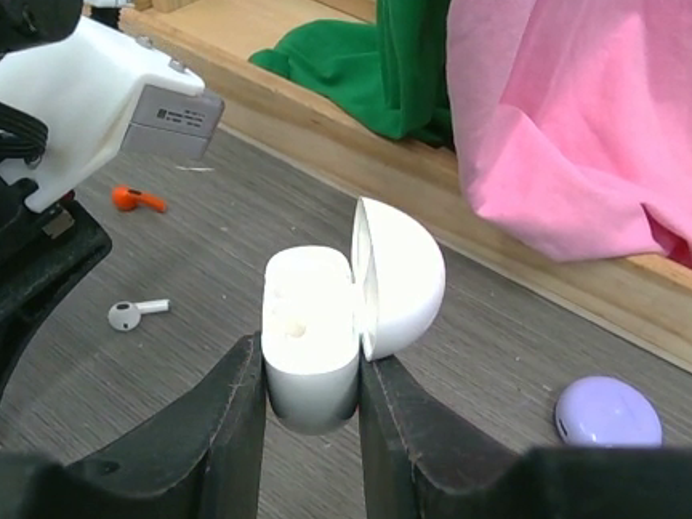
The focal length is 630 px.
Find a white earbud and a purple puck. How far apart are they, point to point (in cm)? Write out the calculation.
White earbud: at (125, 314), depth ≈ 31.9 cm
Purple puck: at (598, 414), depth ≈ 29.9 cm
Difference across the image ≈ 23.6 cm
Depth difference = 31.9 - 29.9 = 2.0 cm
Total distance = √(difference across the image² + depth difference²) = √(23.6² + 2.0²) = 23.7 cm
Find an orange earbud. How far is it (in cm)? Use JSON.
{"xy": [128, 199], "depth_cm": 37.4}
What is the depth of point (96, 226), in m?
0.20
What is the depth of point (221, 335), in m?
0.33
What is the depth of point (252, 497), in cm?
11.8
